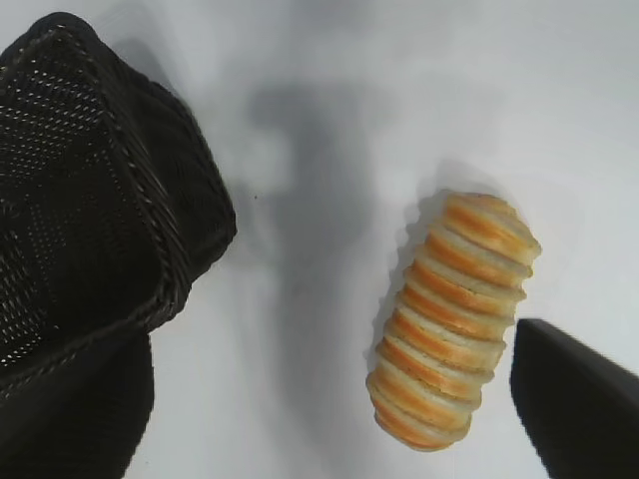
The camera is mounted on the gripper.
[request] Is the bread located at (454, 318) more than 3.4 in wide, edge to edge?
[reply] no
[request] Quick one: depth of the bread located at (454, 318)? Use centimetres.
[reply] 26 cm
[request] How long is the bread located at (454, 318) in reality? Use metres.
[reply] 0.14 m
